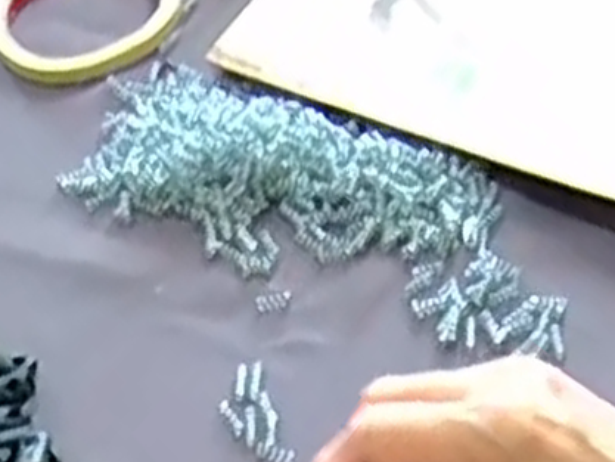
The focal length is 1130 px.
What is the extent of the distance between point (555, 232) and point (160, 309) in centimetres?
15.8

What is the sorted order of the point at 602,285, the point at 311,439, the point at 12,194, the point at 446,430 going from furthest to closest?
the point at 12,194 → the point at 602,285 → the point at 311,439 → the point at 446,430

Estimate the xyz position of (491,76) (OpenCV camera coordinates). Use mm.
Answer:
(82, -69, 499)

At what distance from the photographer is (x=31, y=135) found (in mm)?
500

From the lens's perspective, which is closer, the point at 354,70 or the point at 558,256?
the point at 558,256

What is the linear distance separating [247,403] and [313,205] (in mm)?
93

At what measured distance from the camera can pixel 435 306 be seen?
0.428 m

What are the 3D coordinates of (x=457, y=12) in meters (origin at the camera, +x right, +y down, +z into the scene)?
(0.070, -0.102, 0.524)

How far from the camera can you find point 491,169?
464 mm

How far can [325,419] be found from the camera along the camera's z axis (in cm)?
39.7

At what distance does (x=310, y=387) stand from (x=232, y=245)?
73mm

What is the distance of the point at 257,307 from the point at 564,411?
0.152 metres

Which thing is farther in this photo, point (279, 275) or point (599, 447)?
point (279, 275)

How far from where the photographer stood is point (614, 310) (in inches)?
16.70

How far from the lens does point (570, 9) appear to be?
0.523 m

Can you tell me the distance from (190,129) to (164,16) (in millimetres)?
94

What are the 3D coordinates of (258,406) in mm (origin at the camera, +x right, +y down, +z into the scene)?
(-17, 62, 400)

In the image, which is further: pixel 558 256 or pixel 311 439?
pixel 558 256

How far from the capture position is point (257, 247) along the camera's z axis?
44.6 centimetres

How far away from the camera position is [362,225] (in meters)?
0.450

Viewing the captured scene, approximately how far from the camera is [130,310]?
43.2cm

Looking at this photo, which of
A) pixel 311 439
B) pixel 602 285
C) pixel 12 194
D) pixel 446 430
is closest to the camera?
pixel 446 430

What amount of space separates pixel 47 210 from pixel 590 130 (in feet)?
0.748
